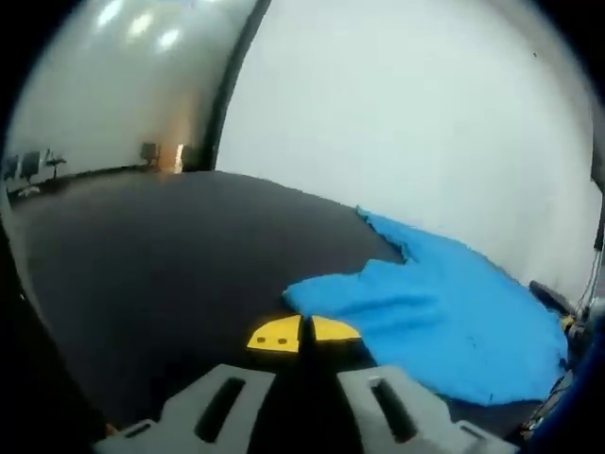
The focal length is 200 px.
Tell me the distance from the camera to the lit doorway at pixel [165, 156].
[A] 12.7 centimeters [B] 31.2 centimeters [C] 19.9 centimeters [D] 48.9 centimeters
[D]
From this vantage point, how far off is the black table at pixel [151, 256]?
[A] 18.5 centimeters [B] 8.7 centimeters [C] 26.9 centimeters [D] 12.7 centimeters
[D]
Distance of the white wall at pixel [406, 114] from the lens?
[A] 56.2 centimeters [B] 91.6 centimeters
[A]
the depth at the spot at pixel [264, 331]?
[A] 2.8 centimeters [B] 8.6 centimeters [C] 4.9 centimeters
[B]
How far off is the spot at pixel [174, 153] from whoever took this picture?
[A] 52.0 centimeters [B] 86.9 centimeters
[A]
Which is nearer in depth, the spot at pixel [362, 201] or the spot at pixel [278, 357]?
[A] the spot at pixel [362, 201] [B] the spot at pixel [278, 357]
[B]
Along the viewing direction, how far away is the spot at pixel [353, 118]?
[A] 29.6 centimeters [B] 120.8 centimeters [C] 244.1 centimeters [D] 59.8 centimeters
[D]
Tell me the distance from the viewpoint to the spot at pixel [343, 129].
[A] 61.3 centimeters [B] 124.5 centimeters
[A]
